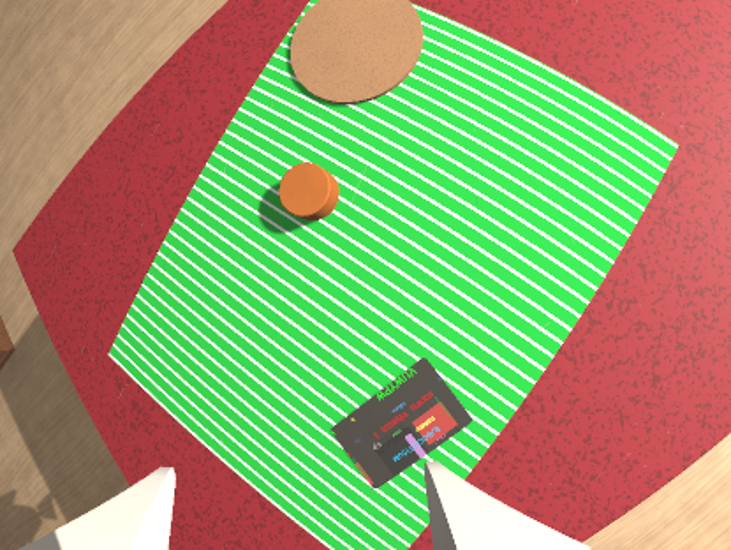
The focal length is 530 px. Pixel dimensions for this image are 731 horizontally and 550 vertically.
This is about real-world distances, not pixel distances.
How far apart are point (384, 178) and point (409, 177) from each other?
17 mm

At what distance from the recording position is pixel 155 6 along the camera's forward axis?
1.321m

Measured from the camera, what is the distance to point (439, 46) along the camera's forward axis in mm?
354

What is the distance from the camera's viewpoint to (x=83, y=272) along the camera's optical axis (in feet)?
1.428

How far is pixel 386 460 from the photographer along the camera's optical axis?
345 millimetres

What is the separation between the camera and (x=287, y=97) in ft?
1.263

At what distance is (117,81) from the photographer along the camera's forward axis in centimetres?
133.7

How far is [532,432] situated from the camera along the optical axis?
1.050 ft

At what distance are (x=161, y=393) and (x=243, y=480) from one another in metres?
0.100

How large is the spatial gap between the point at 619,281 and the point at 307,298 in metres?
0.212

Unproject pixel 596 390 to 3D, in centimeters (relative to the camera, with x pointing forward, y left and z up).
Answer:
(31.1, -14.9, -7.2)

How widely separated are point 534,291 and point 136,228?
12.65 inches

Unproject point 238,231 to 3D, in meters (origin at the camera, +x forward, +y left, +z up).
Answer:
(0.389, 0.095, 0.033)

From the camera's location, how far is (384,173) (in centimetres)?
36.0
